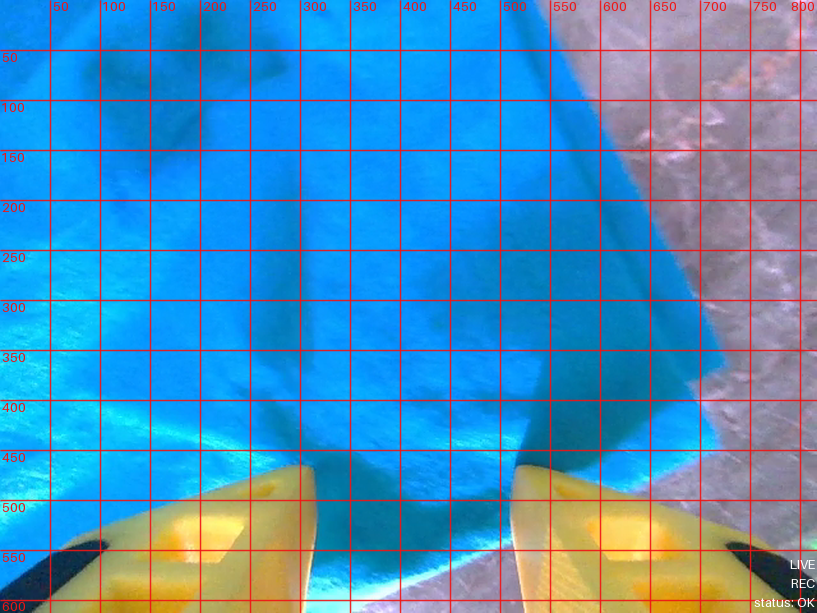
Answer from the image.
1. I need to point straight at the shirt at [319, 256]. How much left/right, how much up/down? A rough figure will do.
left by 2 cm, up by 4 cm
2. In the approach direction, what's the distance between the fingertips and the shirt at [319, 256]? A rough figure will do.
around 1 cm
